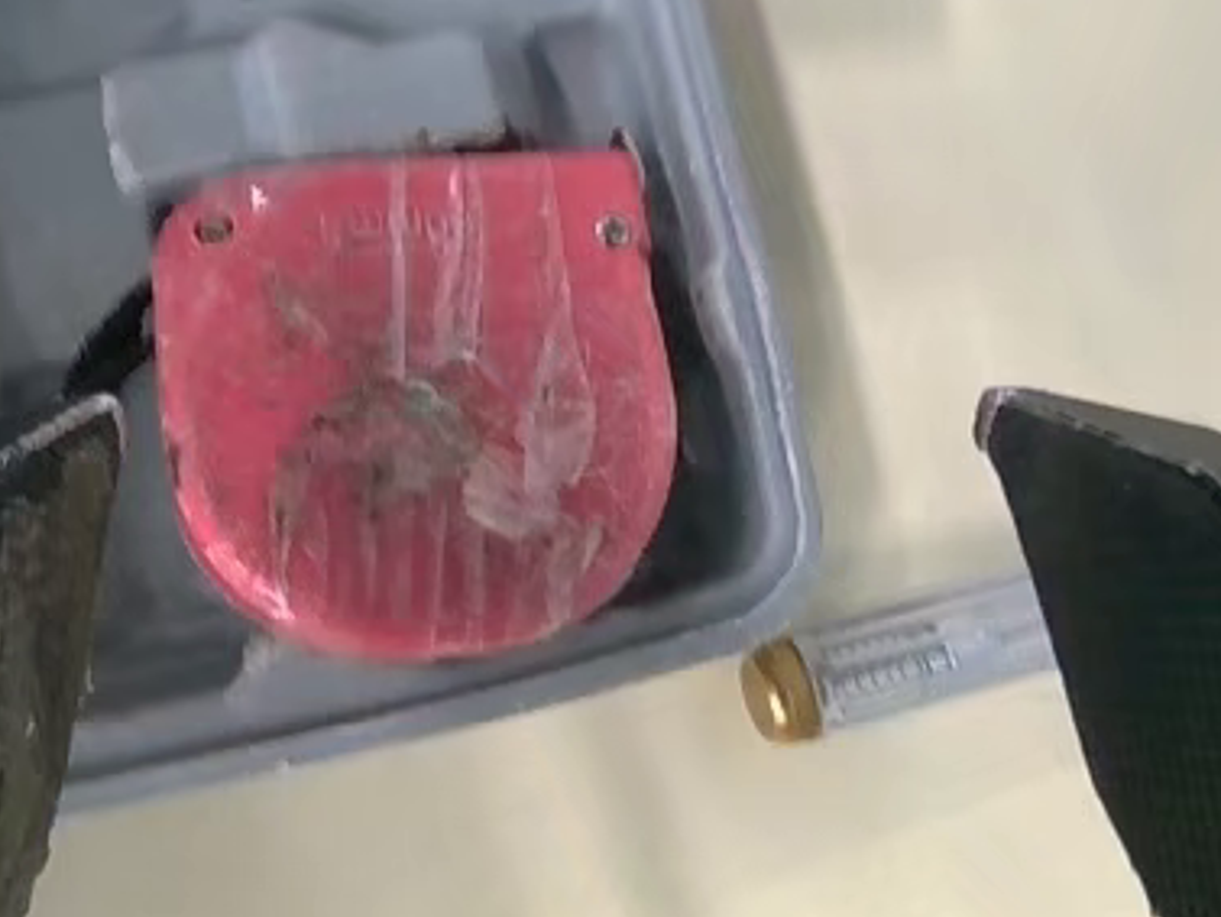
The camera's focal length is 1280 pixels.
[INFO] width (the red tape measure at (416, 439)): 6.1 centimeters
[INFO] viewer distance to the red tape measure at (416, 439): 14.7 centimeters
